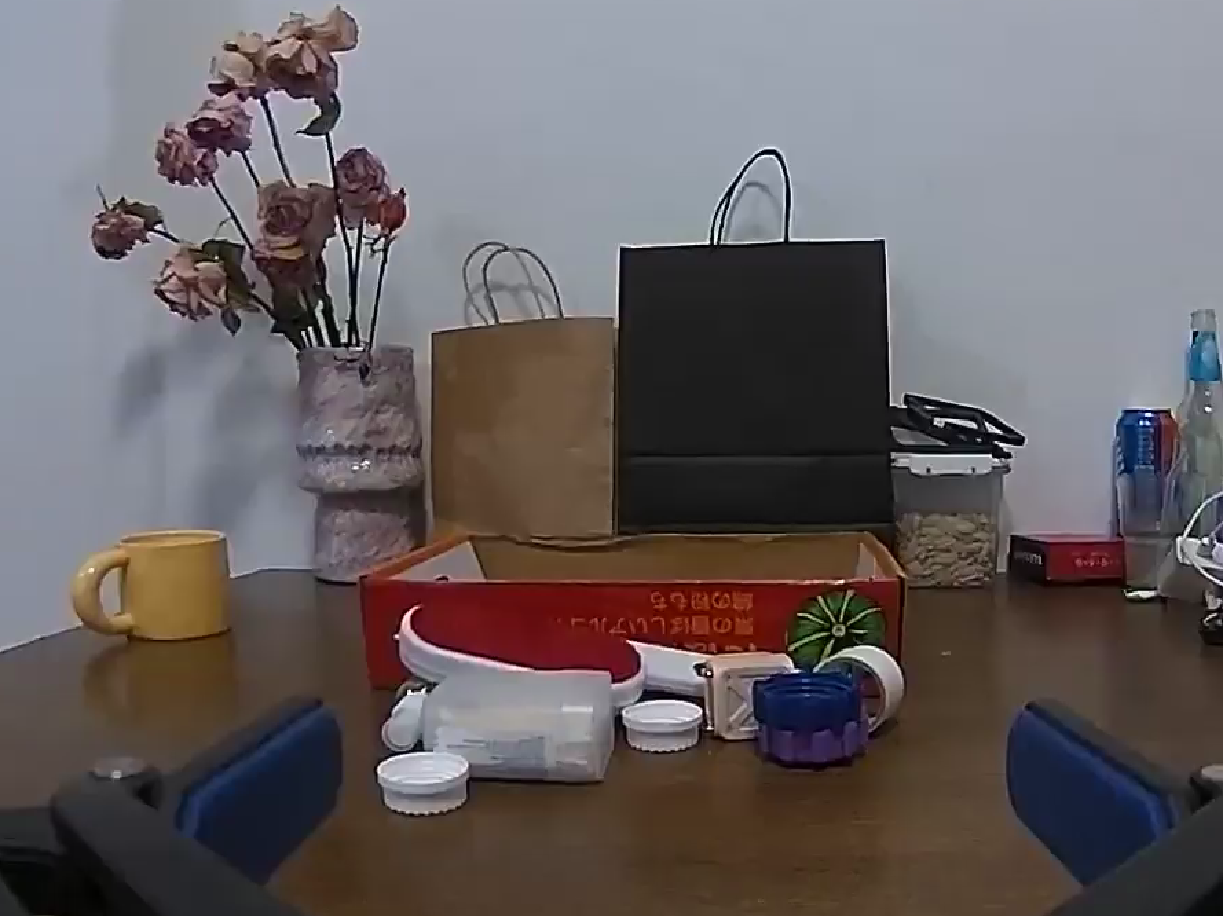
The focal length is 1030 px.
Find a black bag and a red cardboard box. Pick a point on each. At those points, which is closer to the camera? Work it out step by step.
Black bag: pixel (747, 351), depth: about 93.3 cm
Red cardboard box: pixel (710, 593), depth: about 58.7 cm
Compare the depths: 58.7 < 93.3
Closer to the camera: red cardboard box
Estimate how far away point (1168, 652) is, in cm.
64.2
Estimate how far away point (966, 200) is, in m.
0.999
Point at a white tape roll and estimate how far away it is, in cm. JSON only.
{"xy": [870, 662], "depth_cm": 50.9}
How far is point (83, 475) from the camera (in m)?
1.164
